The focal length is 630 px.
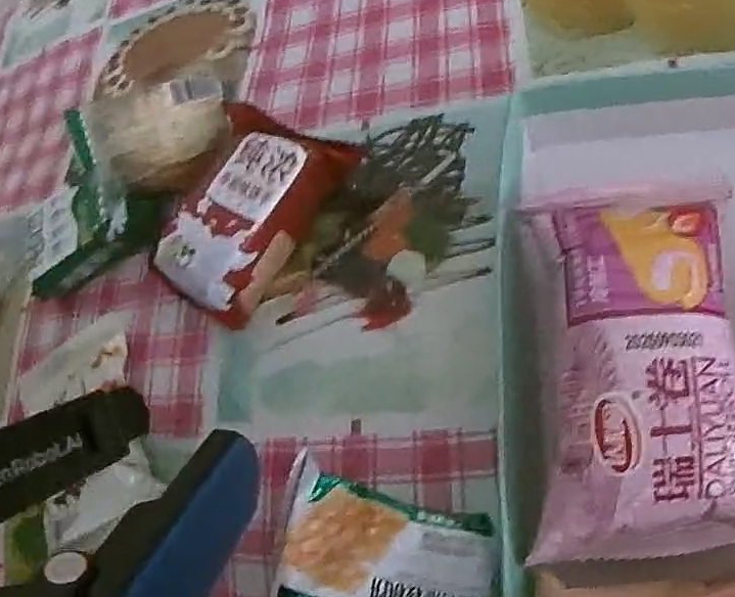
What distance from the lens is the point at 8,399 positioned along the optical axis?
10.65 inches

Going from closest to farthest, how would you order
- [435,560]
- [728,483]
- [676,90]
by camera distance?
[728,483]
[435,560]
[676,90]

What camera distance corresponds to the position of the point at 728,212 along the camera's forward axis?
17.7 cm

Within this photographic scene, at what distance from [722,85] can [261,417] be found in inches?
7.61

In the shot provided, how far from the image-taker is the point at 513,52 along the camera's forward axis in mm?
236

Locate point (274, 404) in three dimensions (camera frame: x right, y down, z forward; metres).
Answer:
(-0.033, 0.037, 0.216)

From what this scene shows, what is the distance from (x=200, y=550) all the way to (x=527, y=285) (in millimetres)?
110

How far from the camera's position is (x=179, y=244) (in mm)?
224

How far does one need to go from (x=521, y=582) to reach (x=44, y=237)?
243 mm

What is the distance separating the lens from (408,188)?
0.230m

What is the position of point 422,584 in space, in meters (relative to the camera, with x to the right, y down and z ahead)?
(0.011, 0.074, 0.150)

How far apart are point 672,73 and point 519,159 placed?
0.191 ft

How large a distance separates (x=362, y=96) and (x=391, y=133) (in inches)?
1.02

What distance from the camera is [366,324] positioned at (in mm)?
214

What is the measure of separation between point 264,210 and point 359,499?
0.104m

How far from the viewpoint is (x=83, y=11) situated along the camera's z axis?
0.366m

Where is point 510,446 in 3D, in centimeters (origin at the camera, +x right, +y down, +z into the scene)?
(3.5, 3.7, 15.2)

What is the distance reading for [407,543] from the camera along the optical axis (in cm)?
15.5

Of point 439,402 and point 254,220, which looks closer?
point 439,402

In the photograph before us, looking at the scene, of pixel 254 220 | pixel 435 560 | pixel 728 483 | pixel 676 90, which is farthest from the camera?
pixel 254 220

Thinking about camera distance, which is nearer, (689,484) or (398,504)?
(689,484)

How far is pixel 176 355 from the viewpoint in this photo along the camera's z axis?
0.788 ft
